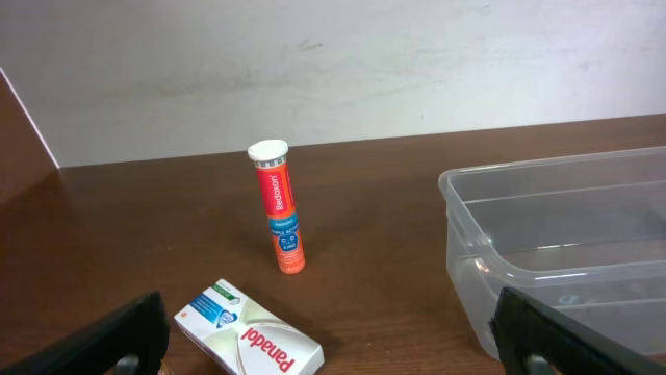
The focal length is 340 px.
[request] Relative to my gripper, is the small bottle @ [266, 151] on the left or the right?
[reply] left
[request] In the approach direction, what's the distance between the fingertips and the small bottle in inches? Number only.
[reply] 7.6
